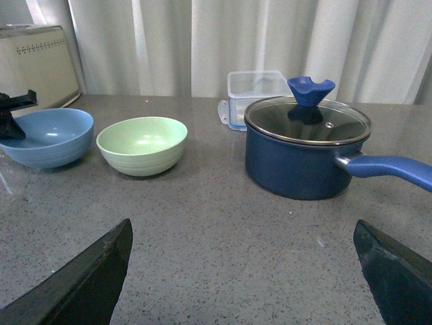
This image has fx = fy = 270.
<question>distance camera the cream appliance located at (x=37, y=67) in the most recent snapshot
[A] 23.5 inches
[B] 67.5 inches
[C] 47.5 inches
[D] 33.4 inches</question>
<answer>[A]</answer>
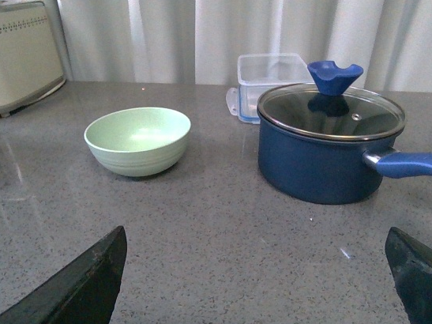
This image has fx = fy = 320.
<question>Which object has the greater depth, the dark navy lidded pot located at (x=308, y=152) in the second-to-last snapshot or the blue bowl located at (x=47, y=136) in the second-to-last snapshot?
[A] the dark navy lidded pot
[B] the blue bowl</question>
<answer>[B]</answer>
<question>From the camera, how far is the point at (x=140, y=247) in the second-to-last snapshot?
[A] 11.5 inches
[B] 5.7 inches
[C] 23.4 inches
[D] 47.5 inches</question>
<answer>[A]</answer>
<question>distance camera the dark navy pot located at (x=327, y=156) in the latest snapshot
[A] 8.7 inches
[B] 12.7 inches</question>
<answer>[B]</answer>
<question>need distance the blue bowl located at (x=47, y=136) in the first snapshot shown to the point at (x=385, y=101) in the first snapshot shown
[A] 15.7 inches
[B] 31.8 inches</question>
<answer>[B]</answer>
